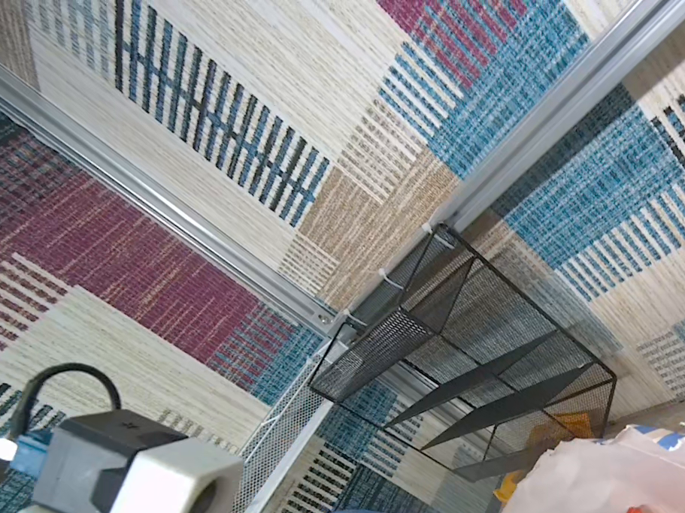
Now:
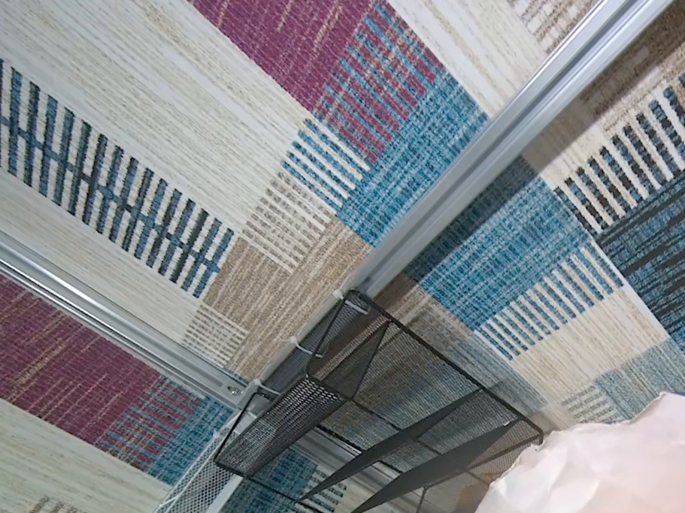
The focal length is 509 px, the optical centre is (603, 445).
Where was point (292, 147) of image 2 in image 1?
[388, 72]
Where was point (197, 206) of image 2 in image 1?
[296, 133]
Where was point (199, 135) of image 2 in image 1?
[301, 60]
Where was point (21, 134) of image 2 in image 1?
[140, 59]
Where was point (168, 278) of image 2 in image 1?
[267, 206]
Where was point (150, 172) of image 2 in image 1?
[254, 98]
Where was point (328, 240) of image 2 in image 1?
[418, 171]
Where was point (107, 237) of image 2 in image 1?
[214, 164]
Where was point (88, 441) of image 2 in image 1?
[200, 360]
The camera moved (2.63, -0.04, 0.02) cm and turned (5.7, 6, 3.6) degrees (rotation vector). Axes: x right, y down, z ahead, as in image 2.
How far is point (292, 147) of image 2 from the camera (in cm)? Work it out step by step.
Match in image 1: (388, 72)
Lens distortion: small, but non-square pixels can throw off triangulation
Depth by eye ~ 50.6 cm
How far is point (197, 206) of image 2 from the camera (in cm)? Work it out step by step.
Match in image 1: (296, 133)
Lens distortion: small, but non-square pixels can throw off triangulation
Depth by eye ~ 57.4 cm
